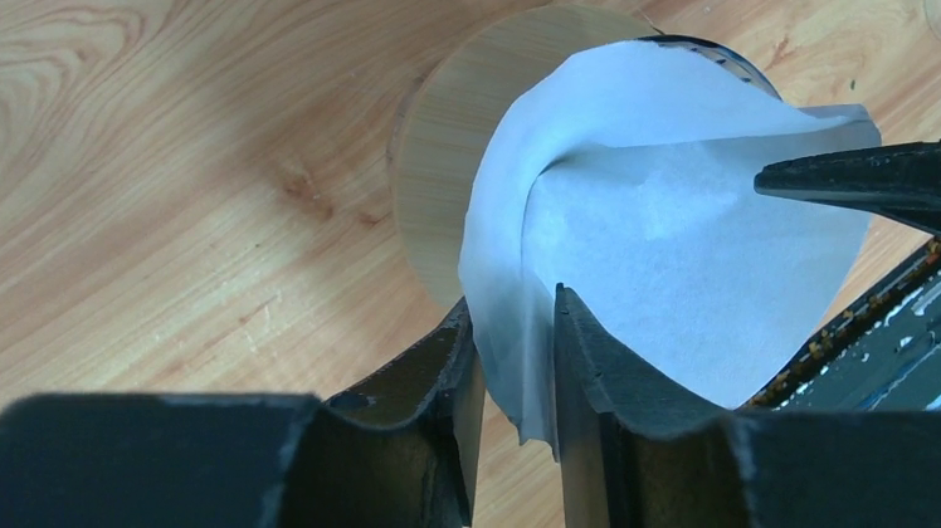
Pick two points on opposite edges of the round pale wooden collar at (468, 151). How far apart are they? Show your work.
Real size ≈ 9.1 cm
Edges: (404, 240), (576, 6)
Size in pixels = √((576 − 404)² + (240 − 6)²) = 290 px
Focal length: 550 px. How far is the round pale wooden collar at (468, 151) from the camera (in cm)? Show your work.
Distance from the camera = focal length × real size ÷ size in pixels = 550 × 9.1 ÷ 290 = 17.3 cm
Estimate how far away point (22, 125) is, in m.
0.21
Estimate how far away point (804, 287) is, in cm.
15.7
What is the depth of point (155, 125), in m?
0.23
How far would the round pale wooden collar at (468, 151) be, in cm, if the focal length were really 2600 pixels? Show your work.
Distance from the camera = focal length × real size ÷ size in pixels = 2600 × 9.1 ÷ 290 = 81.6 cm
